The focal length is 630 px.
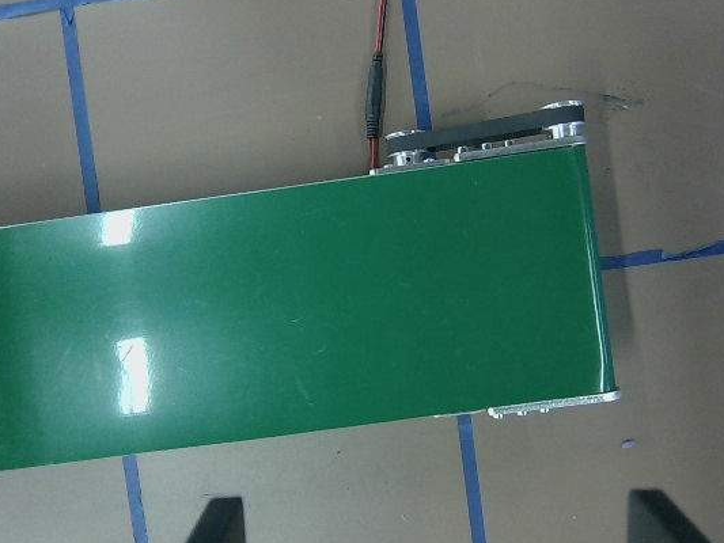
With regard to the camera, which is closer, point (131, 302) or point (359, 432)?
point (131, 302)

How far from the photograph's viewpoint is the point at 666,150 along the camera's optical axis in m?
0.42

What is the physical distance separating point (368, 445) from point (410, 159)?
0.666ft

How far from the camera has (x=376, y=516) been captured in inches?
17.63

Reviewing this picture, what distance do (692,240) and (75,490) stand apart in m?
0.47

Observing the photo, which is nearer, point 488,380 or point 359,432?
point 488,380

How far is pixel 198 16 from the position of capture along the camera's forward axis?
44.1 centimetres

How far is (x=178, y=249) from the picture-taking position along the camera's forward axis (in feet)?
1.25

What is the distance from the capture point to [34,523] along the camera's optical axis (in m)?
0.46

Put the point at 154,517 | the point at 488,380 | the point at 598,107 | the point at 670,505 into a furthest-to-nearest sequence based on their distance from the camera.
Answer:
the point at 154,517, the point at 598,107, the point at 488,380, the point at 670,505

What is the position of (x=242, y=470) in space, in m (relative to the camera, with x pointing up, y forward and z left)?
(-0.142, 0.452, 0.085)

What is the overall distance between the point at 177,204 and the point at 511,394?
0.23 m

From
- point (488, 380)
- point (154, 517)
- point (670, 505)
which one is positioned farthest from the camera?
point (154, 517)

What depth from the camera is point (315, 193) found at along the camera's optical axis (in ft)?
1.23

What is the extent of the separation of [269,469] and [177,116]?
0.26 meters

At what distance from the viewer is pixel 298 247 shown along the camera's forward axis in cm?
37.8

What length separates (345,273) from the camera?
37.7 cm

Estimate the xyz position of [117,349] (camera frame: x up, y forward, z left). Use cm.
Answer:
(-4.7, 38.7, 14.8)

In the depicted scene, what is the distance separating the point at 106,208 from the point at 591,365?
0.34 meters

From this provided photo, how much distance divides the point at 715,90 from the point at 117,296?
417mm

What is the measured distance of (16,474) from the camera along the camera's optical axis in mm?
463

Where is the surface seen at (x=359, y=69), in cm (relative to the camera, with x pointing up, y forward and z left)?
(14.0, 43.6, 0.2)
